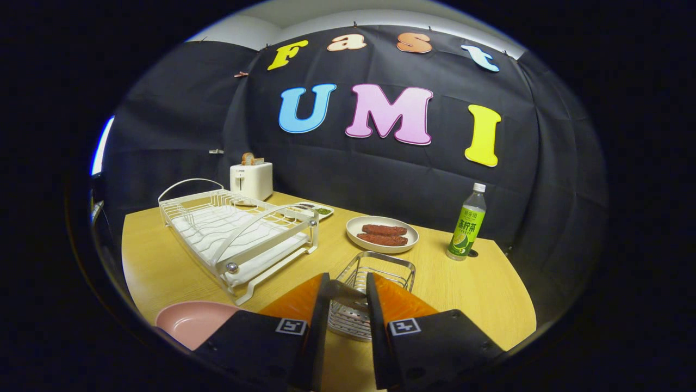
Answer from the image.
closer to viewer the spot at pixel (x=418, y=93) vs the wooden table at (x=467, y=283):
the wooden table at (x=467, y=283)
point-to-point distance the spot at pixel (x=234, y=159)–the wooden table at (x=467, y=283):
1.20 m
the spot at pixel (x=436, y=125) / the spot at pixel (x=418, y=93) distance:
0.17 m
